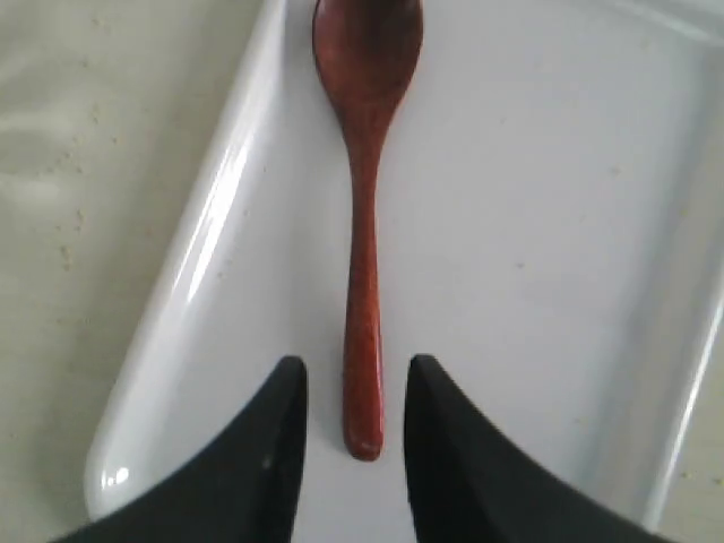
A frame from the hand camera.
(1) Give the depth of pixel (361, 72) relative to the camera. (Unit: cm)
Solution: 21.2 cm
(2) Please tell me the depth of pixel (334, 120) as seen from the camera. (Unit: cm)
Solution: 22.2 cm
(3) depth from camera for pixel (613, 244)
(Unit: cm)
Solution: 21.7 cm
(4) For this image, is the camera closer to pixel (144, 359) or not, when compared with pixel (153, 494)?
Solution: no
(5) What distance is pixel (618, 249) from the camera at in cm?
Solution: 21.6 cm
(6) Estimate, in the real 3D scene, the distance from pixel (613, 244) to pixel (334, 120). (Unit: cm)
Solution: 11.9 cm
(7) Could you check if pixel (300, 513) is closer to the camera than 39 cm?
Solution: yes
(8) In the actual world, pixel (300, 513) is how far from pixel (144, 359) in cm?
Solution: 8.1 cm
